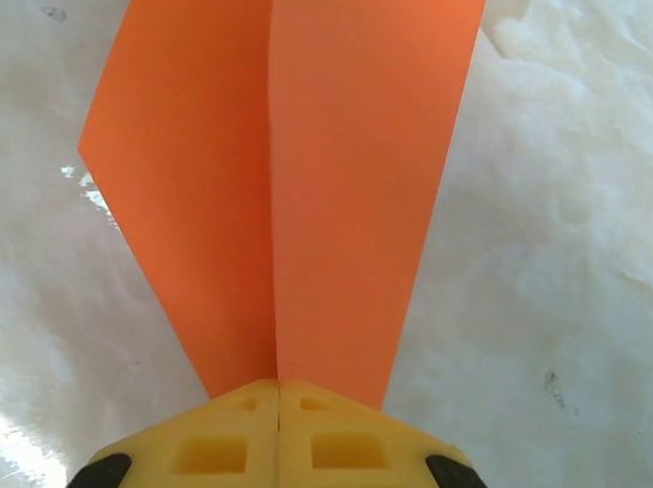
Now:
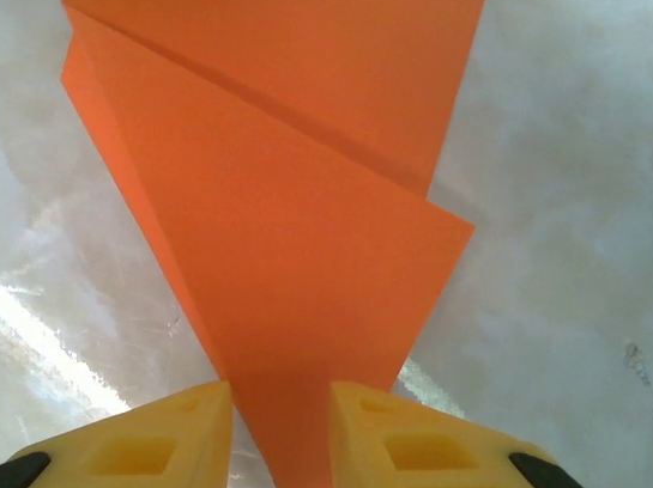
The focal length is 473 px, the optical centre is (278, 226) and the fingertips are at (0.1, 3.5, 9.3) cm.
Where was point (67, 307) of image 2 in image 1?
[17, 354]
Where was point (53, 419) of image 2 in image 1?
out of view
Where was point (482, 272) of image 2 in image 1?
[426, 310]
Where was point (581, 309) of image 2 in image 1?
[509, 341]
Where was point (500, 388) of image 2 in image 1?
[443, 416]
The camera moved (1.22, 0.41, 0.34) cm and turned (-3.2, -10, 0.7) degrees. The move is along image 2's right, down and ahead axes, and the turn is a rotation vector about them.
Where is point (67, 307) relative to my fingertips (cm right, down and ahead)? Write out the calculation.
Same point in image 1: (17, 354)
Lens distortion: small
Corrected for the turn = (17, 354) rotated by (3.2, 10, -0.7) degrees = (120, 320)
Shift in x = 120 - 67 = 53 px
Pixels from centre = 120 - 278 = -158 px
Depth = (focal length × move right - pixels from centre × move ahead) / shift = (473 × 1.22 - (-158) × 0.34) / 53 = (577.06 - (-53.72)) / 53 = 630.78 / 53 = 11.9 cm
Right of the camera = (x - centre x) × depth / focal length = (67 - 278) × 11.9 / 473 = -5.3 cm
Down from the camera = (y - centre y) × depth / focal length = (307 - 226) × 11.9 / 473 = 2.0 cm
Offset = (right, down, depth) - fingertips = (-5.3, 2.0, 11.9) - (0.1, 3.5, 9.3) = (-5.4, -1.5, 2.6) cm
If I closed now, would that point be between the fingertips? no
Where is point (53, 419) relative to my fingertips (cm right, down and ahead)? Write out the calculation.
Same point in image 1: out of view, so can't triangulate
Depth ≈ 11.9 cm
Right of the camera = (x - centre x) × depth / focal length = (53 - 278) × 11.9 / 473 = -5.7 cm
Down from the camera = (y - centre y) × depth / focal length = (419 - 226) × 11.9 / 473 = 4.9 cm
Offset = (right, down, depth) - fingertips = (-5.7, 4.9, 11.9) - (0.1, 3.5, 9.3) = (-5.8, 1.4, 2.6) cm
If I closed now, would that point be between the fingertips? no
